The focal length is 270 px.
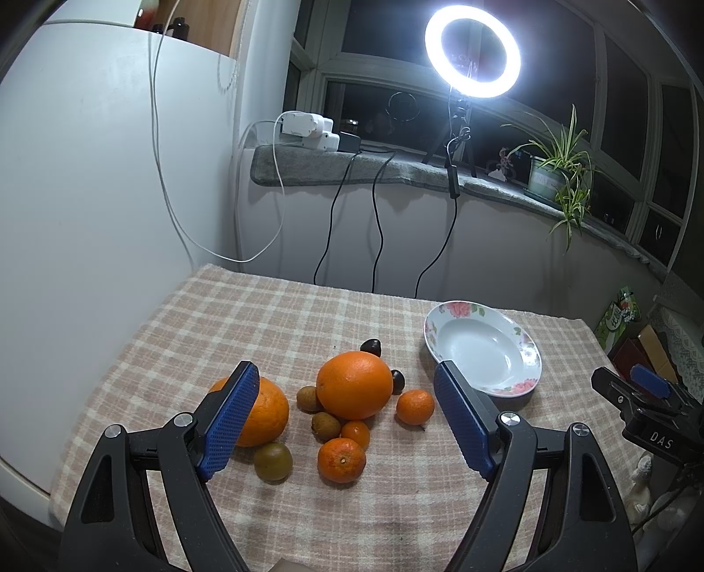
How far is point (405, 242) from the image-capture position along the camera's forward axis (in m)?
0.575

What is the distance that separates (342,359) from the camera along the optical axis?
23.4 cm

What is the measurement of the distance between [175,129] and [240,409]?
393 millimetres

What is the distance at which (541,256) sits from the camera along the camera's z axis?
556 mm

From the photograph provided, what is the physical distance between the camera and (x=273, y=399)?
19.7cm

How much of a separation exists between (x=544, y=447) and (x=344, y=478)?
164mm

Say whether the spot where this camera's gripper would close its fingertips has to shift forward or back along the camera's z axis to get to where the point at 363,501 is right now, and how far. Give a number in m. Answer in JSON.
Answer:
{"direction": "forward", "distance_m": 0.042}

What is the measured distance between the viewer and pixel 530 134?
3.087 feet

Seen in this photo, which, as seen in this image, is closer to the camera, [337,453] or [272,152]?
[337,453]

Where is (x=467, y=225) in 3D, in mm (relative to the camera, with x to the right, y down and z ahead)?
(263, -147, 538)

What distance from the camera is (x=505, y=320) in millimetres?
361

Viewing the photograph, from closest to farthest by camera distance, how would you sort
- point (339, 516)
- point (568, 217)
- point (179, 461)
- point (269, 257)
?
1. point (179, 461)
2. point (339, 516)
3. point (568, 217)
4. point (269, 257)

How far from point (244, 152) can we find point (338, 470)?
0.567 m

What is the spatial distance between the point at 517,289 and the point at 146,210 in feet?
2.612

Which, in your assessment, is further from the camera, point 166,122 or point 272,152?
point 272,152

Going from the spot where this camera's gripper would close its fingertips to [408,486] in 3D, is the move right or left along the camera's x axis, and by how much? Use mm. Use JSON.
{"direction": "right", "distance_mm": 53}

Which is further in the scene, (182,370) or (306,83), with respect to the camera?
(306,83)

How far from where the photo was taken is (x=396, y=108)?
1.026 meters

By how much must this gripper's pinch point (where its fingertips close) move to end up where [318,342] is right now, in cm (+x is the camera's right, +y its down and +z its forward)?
(-3.5, 2.6, 19.7)

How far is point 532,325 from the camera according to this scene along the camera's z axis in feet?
1.351

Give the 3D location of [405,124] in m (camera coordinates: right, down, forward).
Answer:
(0.277, -0.786, 1.070)

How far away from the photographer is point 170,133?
10.61 inches

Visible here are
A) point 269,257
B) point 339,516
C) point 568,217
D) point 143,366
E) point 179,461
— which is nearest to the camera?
point 179,461

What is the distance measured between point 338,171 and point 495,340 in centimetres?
41.2

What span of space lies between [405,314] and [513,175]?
1105 mm

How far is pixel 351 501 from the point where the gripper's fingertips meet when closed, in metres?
0.141

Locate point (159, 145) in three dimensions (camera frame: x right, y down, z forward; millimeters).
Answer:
(-251, -196, 257)
